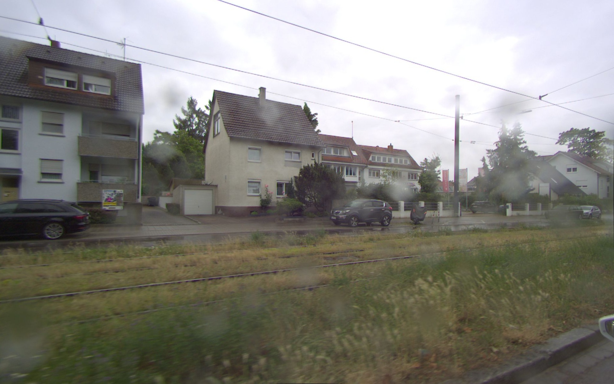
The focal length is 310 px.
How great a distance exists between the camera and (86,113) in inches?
823

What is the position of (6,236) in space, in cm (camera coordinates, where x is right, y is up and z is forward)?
(-1142, -154, 1188)

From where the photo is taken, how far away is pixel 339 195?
2396cm

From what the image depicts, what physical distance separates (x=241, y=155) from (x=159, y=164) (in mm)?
27424

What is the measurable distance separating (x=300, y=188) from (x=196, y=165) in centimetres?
4220

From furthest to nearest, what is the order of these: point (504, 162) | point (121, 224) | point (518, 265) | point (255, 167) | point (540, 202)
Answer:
point (540, 202) → point (504, 162) → point (255, 167) → point (121, 224) → point (518, 265)

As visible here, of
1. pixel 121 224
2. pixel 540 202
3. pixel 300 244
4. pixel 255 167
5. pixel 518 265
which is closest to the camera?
pixel 518 265

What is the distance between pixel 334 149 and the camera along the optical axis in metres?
57.3

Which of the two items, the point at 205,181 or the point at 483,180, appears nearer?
the point at 205,181

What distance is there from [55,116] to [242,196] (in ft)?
41.6

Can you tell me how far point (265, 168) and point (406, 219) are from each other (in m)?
11.8

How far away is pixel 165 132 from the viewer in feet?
205

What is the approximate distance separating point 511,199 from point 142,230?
3833 cm

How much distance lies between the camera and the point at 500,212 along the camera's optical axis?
3623cm

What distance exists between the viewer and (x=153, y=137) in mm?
58086

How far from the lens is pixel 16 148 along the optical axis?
18.4 m

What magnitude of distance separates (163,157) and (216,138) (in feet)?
77.8

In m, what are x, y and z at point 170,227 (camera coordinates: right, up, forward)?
(-7.06, -1.61, 16.00)

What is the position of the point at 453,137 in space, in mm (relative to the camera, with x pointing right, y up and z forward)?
(13807, 5231, 30169)

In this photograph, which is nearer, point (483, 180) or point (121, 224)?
point (121, 224)

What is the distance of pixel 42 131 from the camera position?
1889 cm

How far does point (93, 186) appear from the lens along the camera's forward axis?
773 inches

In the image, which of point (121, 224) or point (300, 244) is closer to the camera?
point (300, 244)
